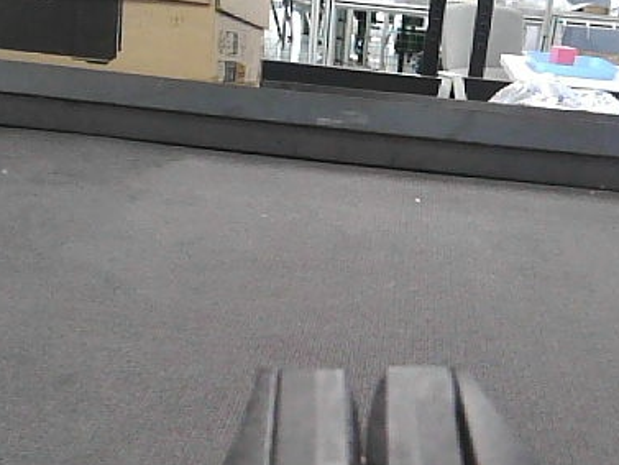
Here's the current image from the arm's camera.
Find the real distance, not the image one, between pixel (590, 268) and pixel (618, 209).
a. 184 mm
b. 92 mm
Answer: a.
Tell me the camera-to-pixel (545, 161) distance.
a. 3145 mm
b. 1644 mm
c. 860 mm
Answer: c.
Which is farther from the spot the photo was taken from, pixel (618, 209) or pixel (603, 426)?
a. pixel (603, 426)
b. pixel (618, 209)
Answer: b.
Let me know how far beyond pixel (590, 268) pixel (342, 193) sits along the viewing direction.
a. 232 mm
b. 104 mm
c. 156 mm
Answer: c.
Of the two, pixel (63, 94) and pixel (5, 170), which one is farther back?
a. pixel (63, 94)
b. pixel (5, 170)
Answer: a.
